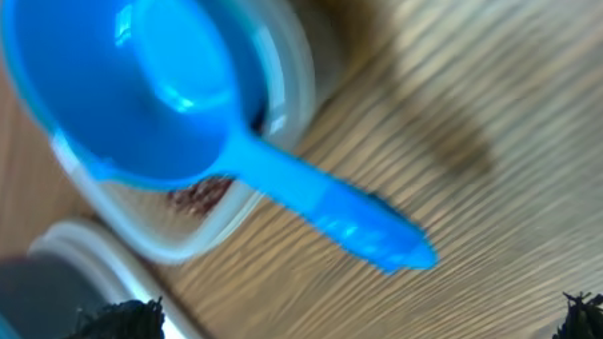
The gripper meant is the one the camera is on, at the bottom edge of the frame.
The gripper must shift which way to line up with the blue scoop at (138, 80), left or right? left
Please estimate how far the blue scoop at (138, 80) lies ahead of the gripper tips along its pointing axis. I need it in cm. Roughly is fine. 11 centimeters.
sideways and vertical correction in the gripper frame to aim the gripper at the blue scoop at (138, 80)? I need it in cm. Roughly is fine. Left by 10 centimeters, up by 3 centimeters.
